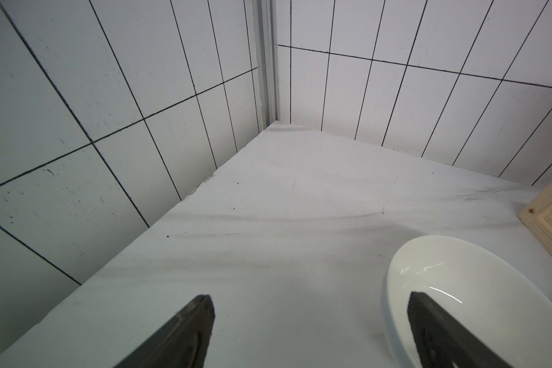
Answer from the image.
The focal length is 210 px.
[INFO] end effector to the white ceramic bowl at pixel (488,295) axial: 0.047 m
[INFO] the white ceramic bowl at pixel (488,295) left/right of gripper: right
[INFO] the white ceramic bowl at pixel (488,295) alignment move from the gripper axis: 0.147 m to the right; 0.061 m down
